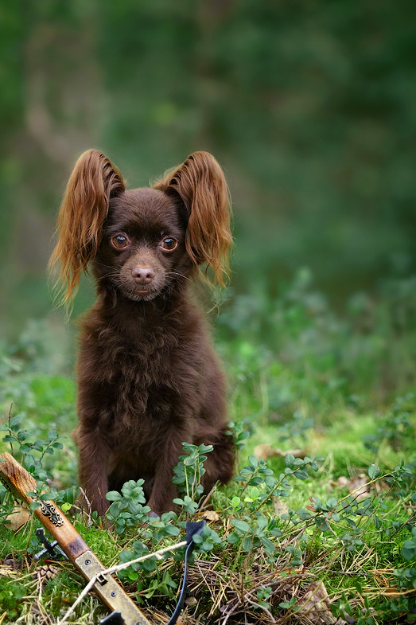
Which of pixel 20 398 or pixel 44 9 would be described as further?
pixel 44 9

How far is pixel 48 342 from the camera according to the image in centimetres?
591

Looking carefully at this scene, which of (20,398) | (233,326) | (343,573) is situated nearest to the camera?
(343,573)

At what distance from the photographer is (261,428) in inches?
183

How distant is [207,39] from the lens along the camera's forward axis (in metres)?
10.6

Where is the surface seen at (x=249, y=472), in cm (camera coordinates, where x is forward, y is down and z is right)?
(306, 59, 15)

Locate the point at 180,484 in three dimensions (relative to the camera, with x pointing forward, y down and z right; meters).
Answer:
(3.26, 0.67, -0.11)

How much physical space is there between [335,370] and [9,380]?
2223 millimetres

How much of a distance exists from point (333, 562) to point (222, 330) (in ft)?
11.6

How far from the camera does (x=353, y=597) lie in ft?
9.64

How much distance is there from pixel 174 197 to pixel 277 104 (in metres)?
7.82

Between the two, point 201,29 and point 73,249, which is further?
point 201,29

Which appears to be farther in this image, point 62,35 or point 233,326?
point 62,35

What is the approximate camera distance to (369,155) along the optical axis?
10419 mm

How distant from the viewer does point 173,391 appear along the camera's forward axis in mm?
3184

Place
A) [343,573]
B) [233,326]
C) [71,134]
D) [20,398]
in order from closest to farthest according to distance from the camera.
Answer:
1. [343,573]
2. [20,398]
3. [233,326]
4. [71,134]

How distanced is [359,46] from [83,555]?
8.62m

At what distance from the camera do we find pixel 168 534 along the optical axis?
285 centimetres

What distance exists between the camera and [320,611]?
2.86m

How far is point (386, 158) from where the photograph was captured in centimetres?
1011

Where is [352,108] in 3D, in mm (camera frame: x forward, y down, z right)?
(10342, -2554, 1815)

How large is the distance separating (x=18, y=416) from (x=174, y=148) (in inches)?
279

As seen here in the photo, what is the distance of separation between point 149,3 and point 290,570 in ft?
31.5
